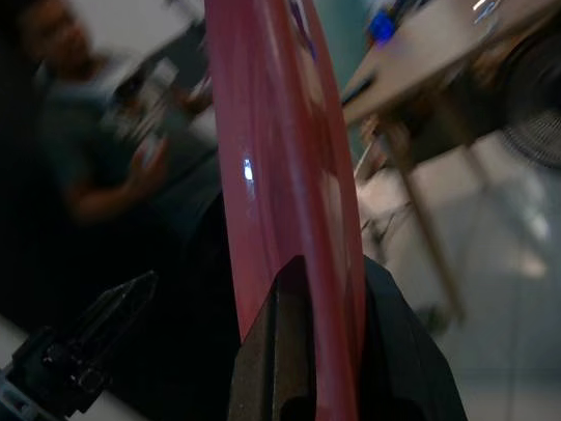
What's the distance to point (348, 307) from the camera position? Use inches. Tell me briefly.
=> 2.7 inches or so.
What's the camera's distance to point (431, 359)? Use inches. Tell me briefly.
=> Approximately 2.8 inches.
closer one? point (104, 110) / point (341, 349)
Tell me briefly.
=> Should be point (341, 349).
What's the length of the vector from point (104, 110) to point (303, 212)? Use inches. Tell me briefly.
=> That's roughly 42.4 inches.
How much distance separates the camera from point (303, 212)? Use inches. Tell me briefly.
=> That's 2.6 inches.
